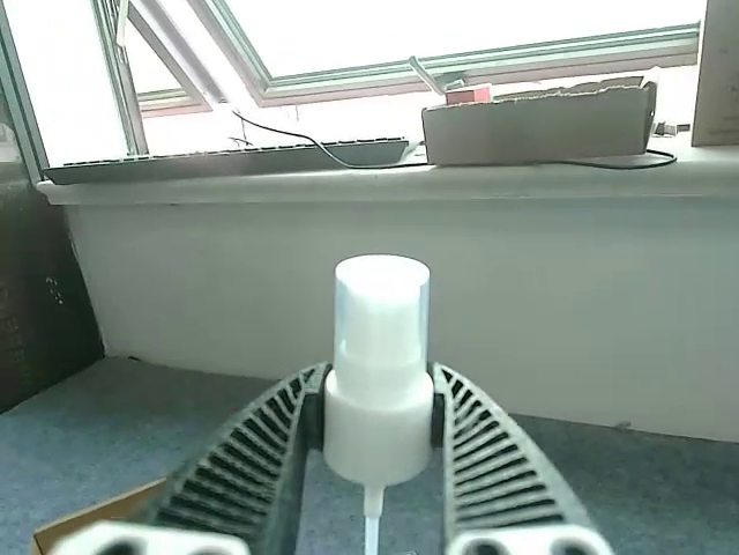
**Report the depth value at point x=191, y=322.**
About 70.2 centimeters.

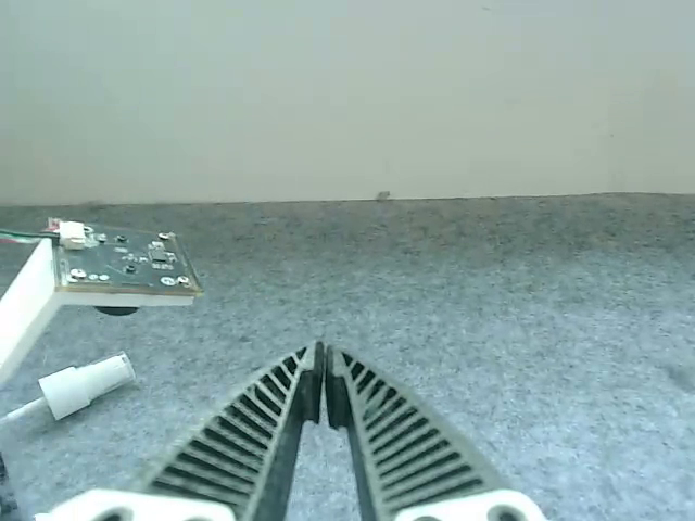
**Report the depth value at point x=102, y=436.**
About 23.9 centimeters.

